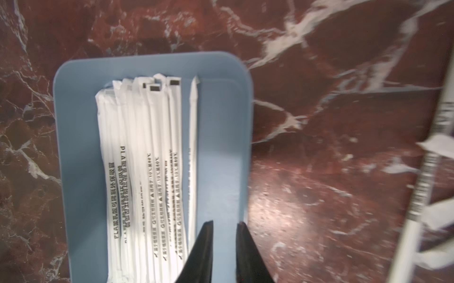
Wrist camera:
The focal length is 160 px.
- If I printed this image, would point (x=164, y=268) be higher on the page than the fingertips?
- No.
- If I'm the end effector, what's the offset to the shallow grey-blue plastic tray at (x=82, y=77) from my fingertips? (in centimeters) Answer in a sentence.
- In the tool frame, the shallow grey-blue plastic tray is offset from the fingertips by 15.3 centimeters left, 6.8 centimeters up and 11.8 centimeters forward.
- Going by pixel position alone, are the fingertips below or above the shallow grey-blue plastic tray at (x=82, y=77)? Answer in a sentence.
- The fingertips appear below the shallow grey-blue plastic tray at (x=82, y=77) in the 2D image.
